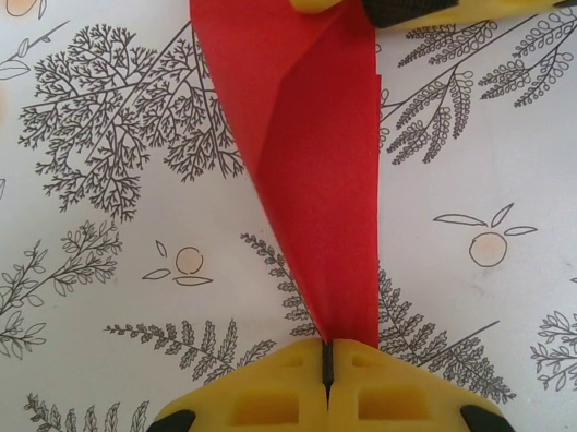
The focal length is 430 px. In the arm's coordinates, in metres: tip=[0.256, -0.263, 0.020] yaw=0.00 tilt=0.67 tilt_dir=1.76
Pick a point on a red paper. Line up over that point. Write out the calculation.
Red paper: pixel (296, 78)
Spot straight below the gripper: (332, 356)
Gap right in the image ~ -0.007 m
Gap up in the image ~ 0.067 m
Image right, in the arm's axes = (cos(yaw), sin(yaw)) = (cos(0.00), sin(0.00)) = (1.000, 0.000)
Image up, in the arm's axes = (-sin(yaw), cos(yaw)) = (0.000, 1.000)
Move = gap right * image right + gap up * image up = -0.007 * (1.000, 0.000) + 0.067 * (0.000, 1.000) = (-0.007, 0.067) m
Target = tip + move = (0.256, -0.263) + (-0.007, 0.067) = (0.249, -0.196) m
Length of the move = sqrt((-0.007)**2 + 0.067**2) = 0.067 m
Lined up before the move (within 0.02 m)? 0.067 >= 0.02, so no
